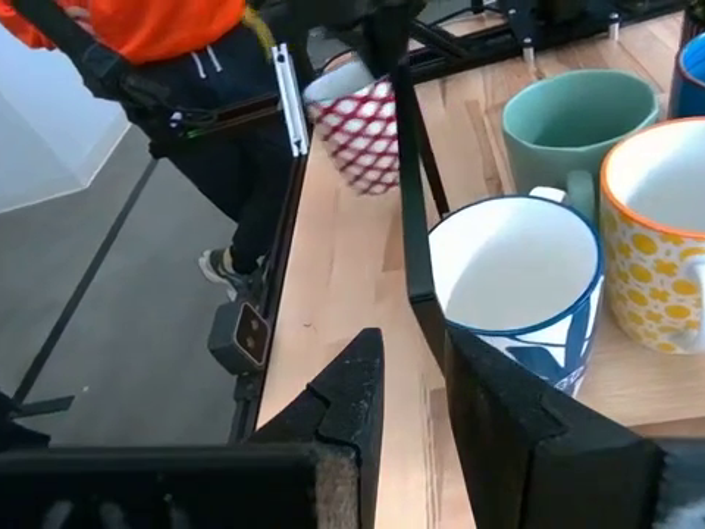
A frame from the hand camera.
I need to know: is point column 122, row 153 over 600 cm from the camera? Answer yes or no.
no
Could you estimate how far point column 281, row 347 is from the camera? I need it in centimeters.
About 42.4 cm.
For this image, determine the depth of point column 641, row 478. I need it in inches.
1.6 in from the camera.
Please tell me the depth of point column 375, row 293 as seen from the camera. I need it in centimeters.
It's about 43.2 cm away.
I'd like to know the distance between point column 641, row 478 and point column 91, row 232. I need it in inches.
Around 116.9 in, point to point.
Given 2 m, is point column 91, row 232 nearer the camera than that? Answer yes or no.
no
